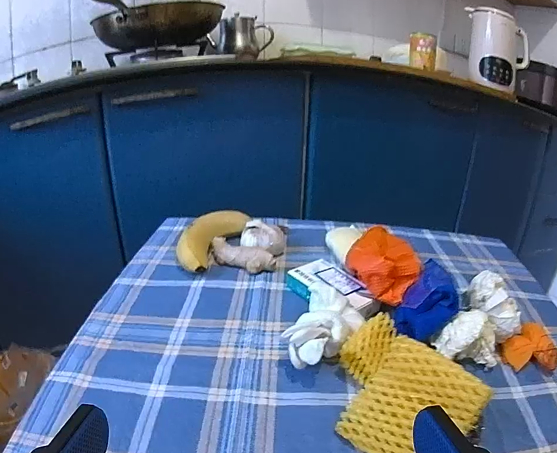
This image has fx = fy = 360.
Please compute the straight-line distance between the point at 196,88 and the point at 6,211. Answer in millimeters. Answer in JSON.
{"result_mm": 428}
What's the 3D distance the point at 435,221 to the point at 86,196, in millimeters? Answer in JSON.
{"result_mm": 825}
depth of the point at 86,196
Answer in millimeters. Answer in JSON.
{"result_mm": 616}
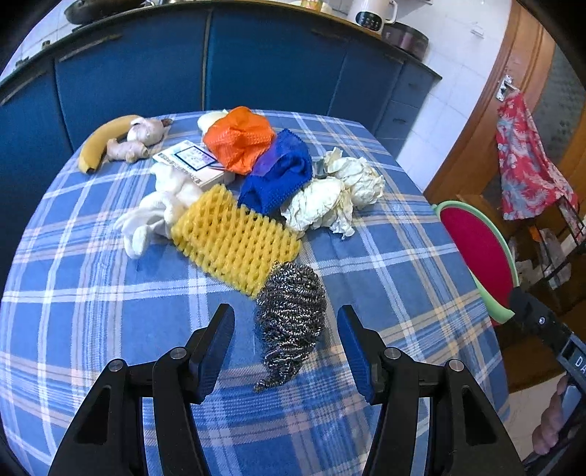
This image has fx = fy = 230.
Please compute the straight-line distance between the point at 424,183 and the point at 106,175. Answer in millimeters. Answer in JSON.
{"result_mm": 1566}
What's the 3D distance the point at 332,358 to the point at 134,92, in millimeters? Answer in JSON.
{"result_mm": 626}
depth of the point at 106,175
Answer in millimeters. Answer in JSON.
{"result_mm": 202}
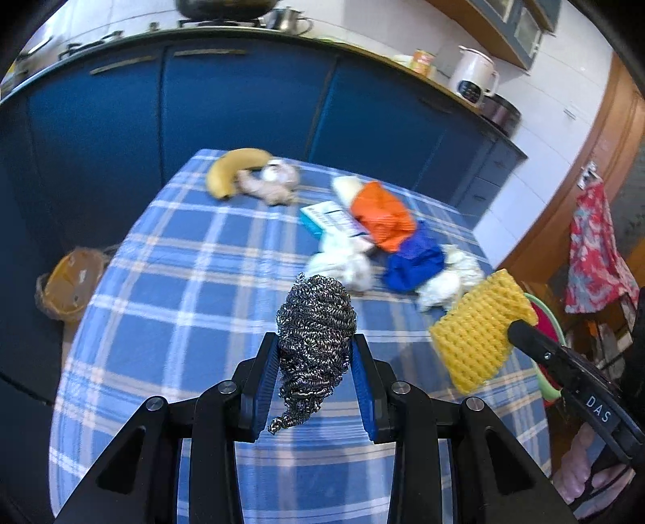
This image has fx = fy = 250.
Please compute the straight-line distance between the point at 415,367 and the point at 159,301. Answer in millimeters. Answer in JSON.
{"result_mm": 243}
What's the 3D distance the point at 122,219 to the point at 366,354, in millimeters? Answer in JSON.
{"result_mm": 712}
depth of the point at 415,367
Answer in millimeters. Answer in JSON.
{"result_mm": 213}
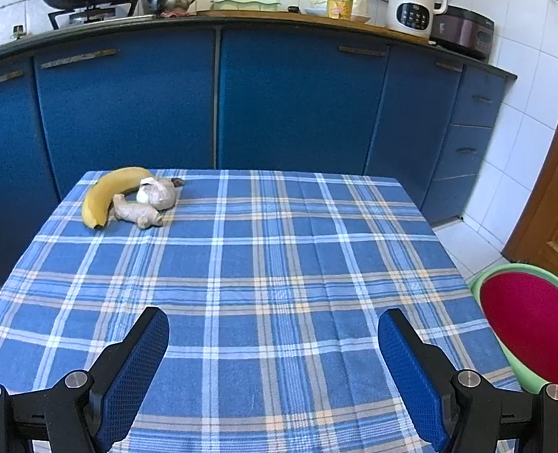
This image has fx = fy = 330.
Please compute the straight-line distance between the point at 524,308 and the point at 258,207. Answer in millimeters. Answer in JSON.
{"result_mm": 475}
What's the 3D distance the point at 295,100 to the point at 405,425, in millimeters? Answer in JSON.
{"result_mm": 702}
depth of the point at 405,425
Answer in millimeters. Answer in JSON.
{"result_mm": 216}
